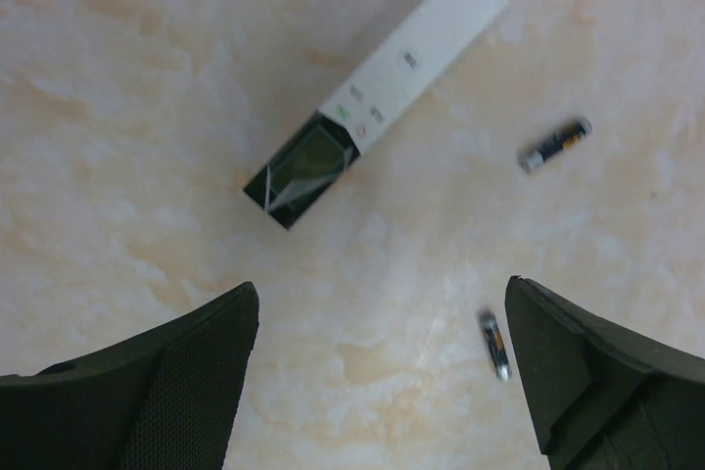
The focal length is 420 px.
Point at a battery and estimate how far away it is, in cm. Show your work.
Pixel: (575, 131)
Edge pixels: (521, 166), (589, 122)
Apparent span = √((589 - 521)² + (166 - 122)²) = 81 px
Actual span ≈ 4.3 cm
Distance = focal length × actual span / apparent span = 420 × 4.3 / 81 = 22.3 cm
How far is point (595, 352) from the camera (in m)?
0.095
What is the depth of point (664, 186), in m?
0.256
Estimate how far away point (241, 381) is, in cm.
12.9
